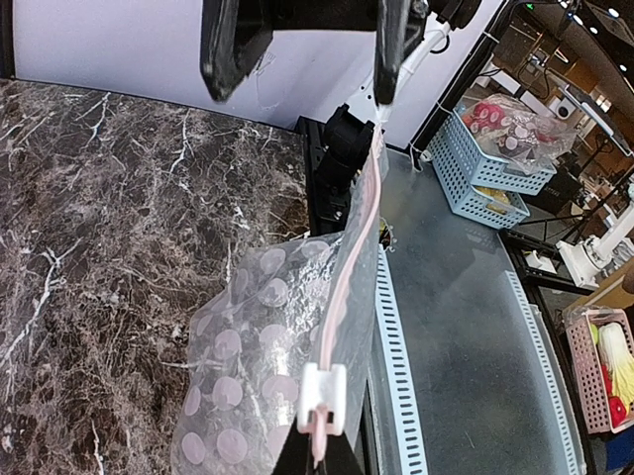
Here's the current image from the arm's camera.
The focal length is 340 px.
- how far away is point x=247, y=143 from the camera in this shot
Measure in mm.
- 591mm
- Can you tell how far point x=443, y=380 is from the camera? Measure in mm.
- 420mm
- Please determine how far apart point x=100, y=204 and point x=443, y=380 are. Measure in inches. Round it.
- 21in
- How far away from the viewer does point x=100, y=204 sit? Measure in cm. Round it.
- 40cm
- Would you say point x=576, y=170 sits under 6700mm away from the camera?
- yes
